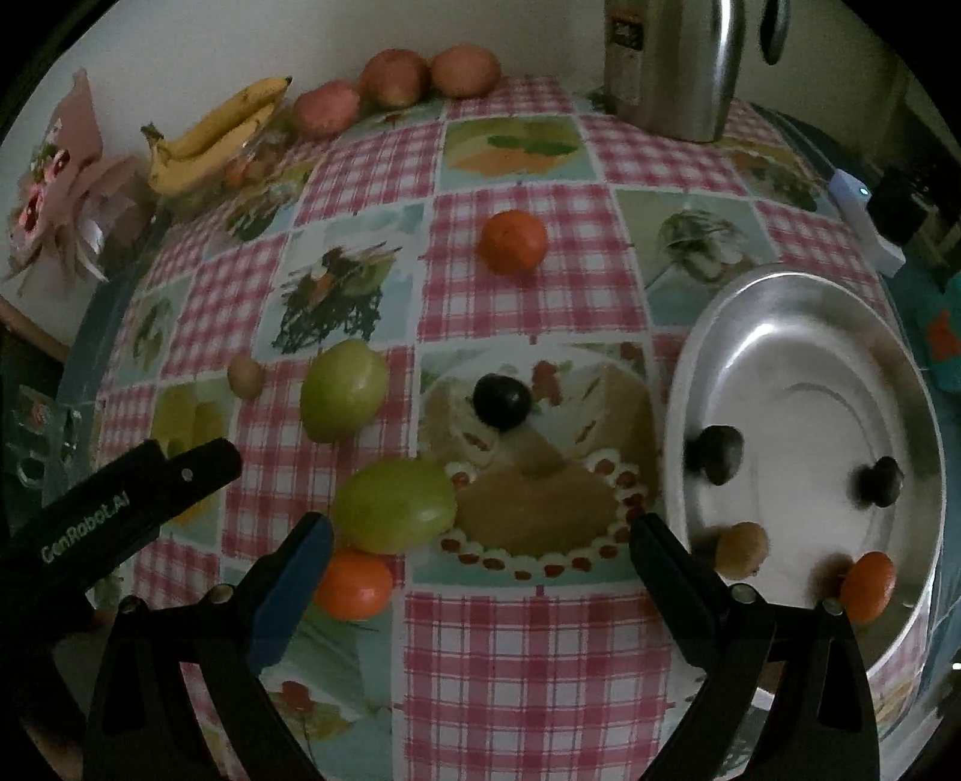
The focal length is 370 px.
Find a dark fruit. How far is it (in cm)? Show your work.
Location: (502, 399)
Endpoints: (474, 389), (528, 414)
Apparent size = sqrt((528 - 474)^2 + (414 - 389)^2) = 60 px
Real size: about 2.6 cm
Distance from the camera = focal length * real size / apparent size = 370 * 2.6 / 60 = 16.0 cm
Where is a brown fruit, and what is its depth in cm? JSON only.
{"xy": [739, 557], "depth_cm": 11.5}
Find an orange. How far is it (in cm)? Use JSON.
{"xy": [512, 245], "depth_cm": 17.3}
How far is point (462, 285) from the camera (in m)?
0.200
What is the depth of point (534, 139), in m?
0.236
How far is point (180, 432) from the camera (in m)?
0.207
